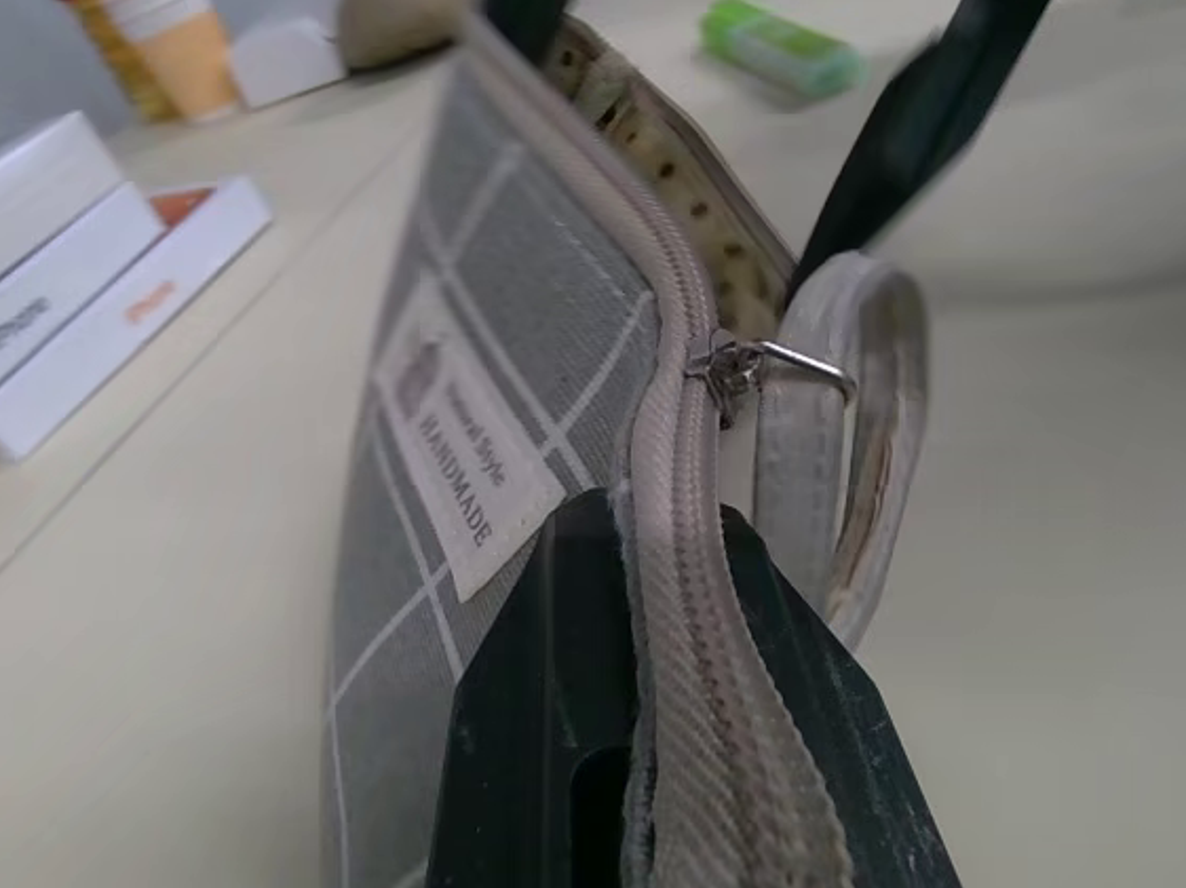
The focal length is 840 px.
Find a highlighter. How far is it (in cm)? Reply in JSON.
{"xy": [781, 45], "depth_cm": 33.5}
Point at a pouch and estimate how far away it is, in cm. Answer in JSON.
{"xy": [490, 368], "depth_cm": 13.2}
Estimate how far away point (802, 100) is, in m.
0.317
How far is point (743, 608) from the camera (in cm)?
6.7
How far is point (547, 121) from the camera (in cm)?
12.6
